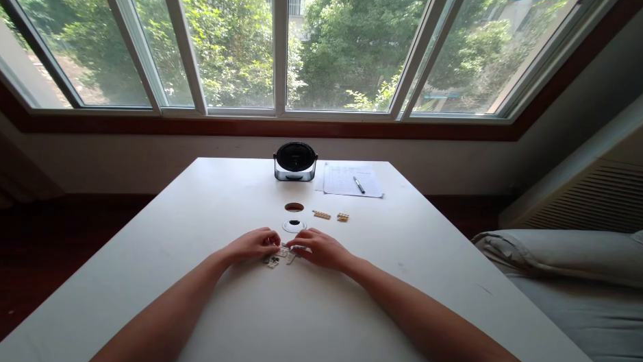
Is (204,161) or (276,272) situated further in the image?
(204,161)

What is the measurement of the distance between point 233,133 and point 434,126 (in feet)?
4.85

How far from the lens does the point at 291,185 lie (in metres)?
0.80

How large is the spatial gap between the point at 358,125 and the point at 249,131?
0.83m

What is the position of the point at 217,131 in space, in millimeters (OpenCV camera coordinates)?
(-783, -486, 1550)

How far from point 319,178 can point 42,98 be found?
6.465ft

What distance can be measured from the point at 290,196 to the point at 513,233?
1.00 m

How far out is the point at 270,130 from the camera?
5.610 feet

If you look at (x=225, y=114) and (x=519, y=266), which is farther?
(x=225, y=114)

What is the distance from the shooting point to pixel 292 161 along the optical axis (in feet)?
2.55

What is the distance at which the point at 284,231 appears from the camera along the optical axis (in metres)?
0.55

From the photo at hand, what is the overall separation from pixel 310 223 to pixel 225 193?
333mm

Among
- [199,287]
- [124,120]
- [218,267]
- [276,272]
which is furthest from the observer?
[124,120]

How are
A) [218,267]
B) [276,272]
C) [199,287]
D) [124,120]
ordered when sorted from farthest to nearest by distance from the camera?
[124,120]
[276,272]
[218,267]
[199,287]

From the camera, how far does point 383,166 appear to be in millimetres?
1028

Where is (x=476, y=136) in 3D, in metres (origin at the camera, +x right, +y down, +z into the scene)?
(1.116, -0.423, 1.820)

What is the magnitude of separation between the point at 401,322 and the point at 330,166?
76.9 centimetres

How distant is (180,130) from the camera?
1.46 metres

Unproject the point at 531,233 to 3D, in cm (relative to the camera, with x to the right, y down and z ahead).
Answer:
(83.7, 29.1, 97.7)

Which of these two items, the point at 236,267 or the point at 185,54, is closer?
the point at 236,267

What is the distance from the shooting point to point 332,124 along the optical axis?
168.4 centimetres

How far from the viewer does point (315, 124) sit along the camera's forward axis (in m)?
1.67

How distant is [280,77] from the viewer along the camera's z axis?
1.19 meters
